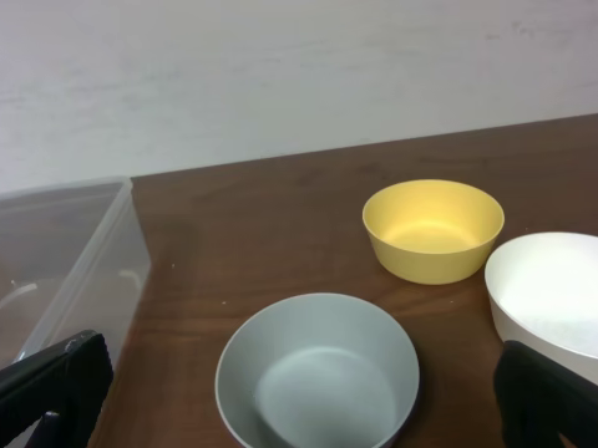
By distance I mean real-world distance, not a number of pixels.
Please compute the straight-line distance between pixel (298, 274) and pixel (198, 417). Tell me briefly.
Best guess: 15.2 centimetres.
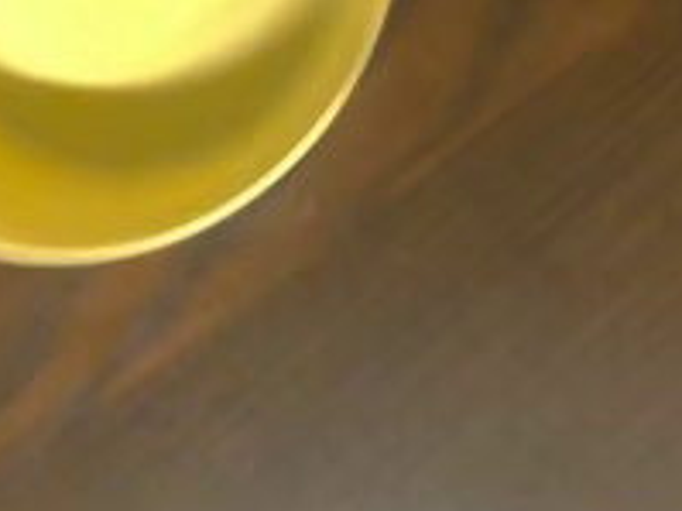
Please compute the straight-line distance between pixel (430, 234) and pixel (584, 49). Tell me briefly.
Best guess: 4.7 centimetres.
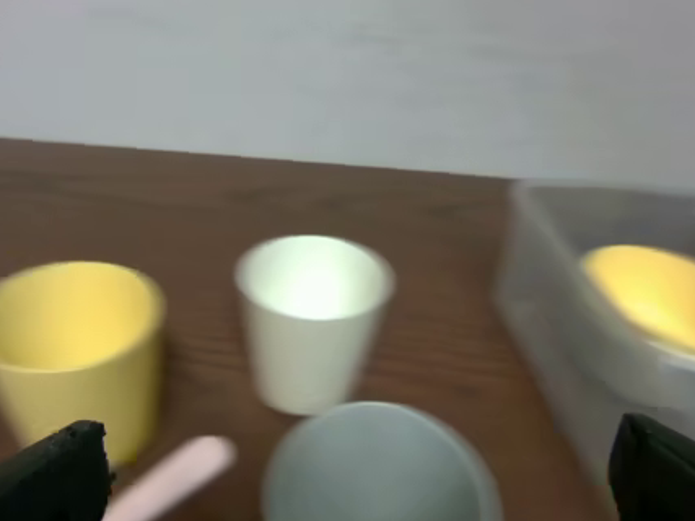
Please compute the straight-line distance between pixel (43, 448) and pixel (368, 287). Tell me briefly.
Best guess: 22.0 centimetres.
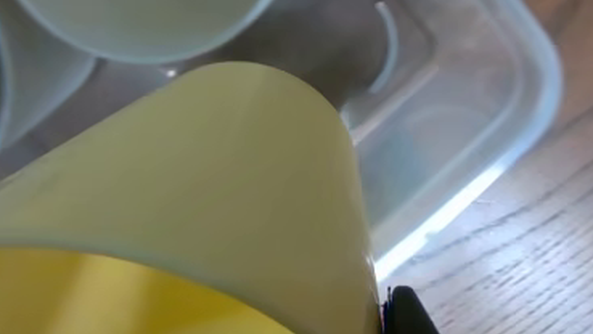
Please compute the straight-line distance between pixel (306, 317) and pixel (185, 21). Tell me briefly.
Best guess: 9.8 centimetres.
